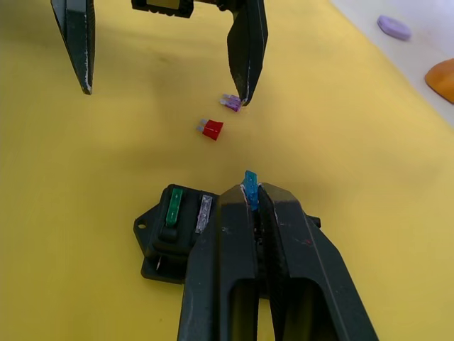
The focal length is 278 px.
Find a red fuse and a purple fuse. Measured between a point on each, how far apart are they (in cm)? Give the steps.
Red fuse: at (211, 128), depth ≈ 22.2 cm
Purple fuse: at (231, 102), depth ≈ 25.7 cm
Offset across the image ≈ 3.5 cm
Depth offset = 25.7 − 22.2 = 3.5 cm
Total distance = √(offset across the image² + depth offset²) = √(3.5² + 3.5²) = 4.9 cm
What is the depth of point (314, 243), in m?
0.066
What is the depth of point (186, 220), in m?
0.144
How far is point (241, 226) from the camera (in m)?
0.069
